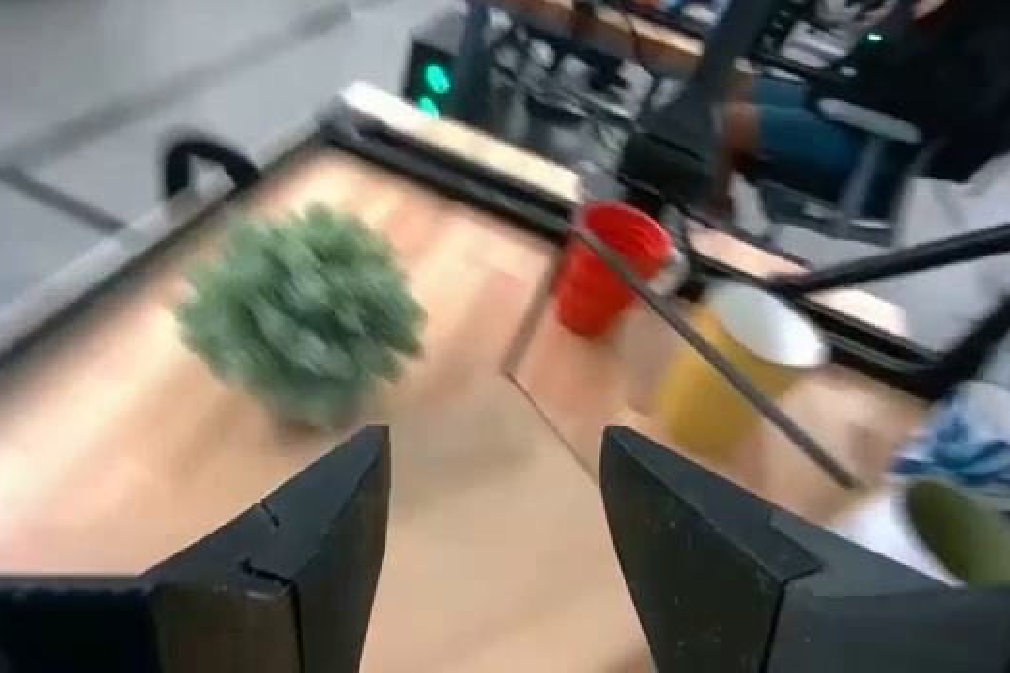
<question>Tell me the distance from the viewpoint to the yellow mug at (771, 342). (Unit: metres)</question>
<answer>0.459 metres.</answer>
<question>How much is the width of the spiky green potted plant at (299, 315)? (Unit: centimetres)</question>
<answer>13.0 centimetres.</answer>
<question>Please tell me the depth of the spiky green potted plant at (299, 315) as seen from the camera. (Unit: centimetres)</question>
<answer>36.2 centimetres.</answer>
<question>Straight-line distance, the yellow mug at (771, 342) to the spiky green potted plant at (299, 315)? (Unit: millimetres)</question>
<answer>340 millimetres.</answer>
